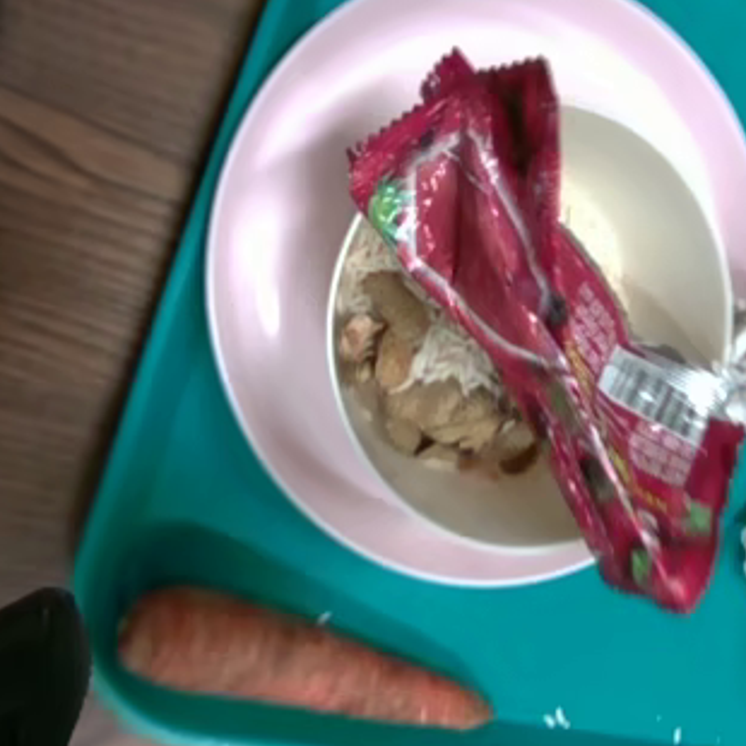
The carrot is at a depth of 21 centimetres.
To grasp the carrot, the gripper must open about 2 centimetres.
